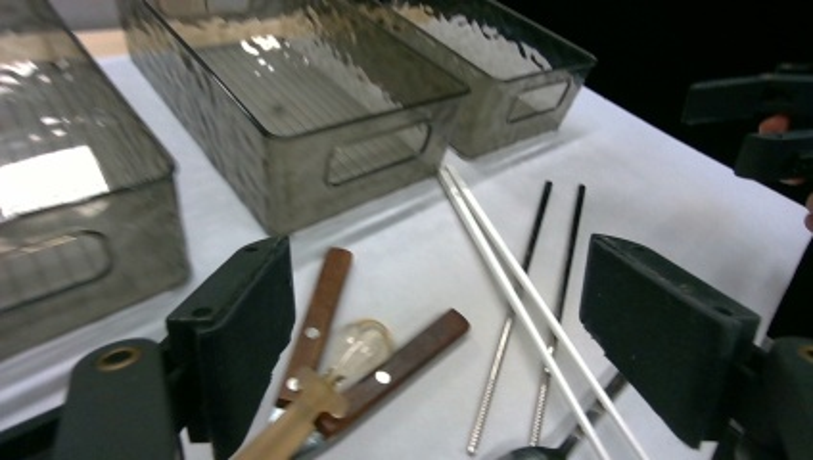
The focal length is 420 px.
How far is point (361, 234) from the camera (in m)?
0.28
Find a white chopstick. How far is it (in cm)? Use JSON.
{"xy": [476, 221], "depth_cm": 31.6}
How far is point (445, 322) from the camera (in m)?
0.23
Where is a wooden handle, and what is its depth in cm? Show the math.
Pixel: (447, 330)
Edge pixels: (319, 430), (463, 319)
Span in the image = √((463 − 319)² + (430 − 319)²) = 182 px
Physical span ≈ 9.5 cm
Distance from the camera = focal length × physical span / span in the image = 420 × 9.5 / 182 = 21.9 cm
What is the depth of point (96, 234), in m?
0.17
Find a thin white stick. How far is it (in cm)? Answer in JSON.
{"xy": [459, 188], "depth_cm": 33.0}
